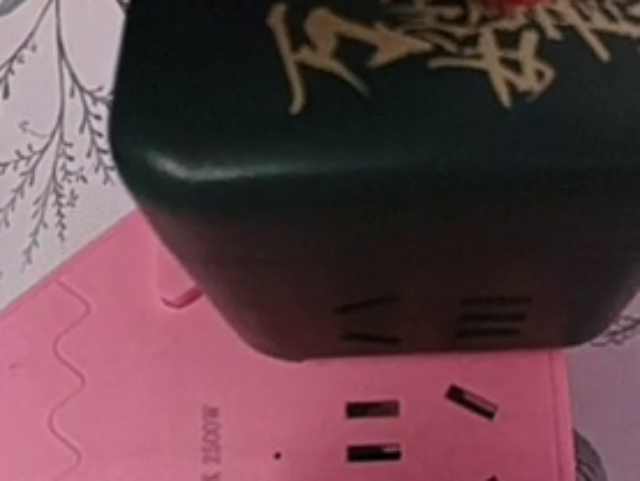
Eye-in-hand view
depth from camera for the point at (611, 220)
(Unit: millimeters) 64 mm
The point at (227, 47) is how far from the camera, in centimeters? 6.3 cm
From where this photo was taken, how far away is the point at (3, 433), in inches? 4.4 in
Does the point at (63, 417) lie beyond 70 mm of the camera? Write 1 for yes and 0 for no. 1
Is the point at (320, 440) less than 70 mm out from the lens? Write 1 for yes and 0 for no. 0
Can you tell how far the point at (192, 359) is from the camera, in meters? 0.109 m
